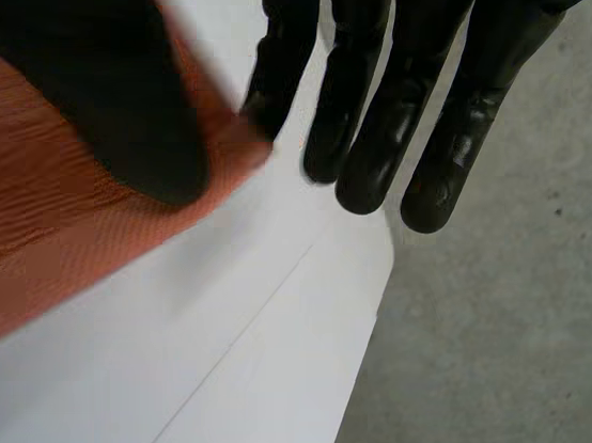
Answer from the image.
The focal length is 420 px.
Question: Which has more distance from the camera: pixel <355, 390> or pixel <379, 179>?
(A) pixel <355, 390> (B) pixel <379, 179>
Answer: A

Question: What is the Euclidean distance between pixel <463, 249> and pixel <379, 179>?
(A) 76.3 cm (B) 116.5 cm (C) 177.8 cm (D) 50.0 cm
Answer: D

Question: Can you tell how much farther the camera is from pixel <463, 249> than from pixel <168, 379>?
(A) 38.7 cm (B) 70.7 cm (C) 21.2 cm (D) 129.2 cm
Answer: A

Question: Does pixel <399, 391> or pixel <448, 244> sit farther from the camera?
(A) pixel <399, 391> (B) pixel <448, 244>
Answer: A

